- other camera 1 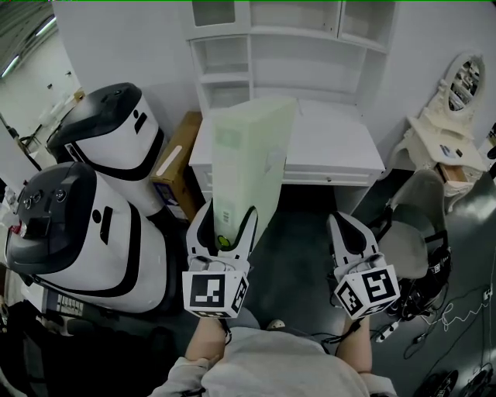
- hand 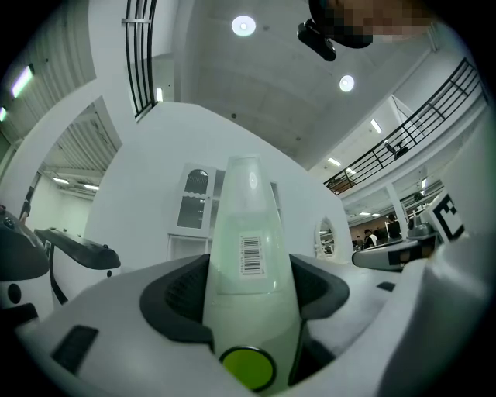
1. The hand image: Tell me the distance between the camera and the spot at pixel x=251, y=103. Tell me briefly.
Around 3.69 metres.
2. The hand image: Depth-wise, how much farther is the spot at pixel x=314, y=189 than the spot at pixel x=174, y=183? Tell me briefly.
Around 0.88 metres deeper.
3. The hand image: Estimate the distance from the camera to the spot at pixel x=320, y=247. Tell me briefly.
1.40 metres or so.
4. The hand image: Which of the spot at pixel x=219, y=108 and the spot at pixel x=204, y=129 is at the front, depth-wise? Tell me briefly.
The spot at pixel x=204, y=129 is nearer the lens.
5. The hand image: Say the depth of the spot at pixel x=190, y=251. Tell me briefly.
Roughly 0.87 metres.
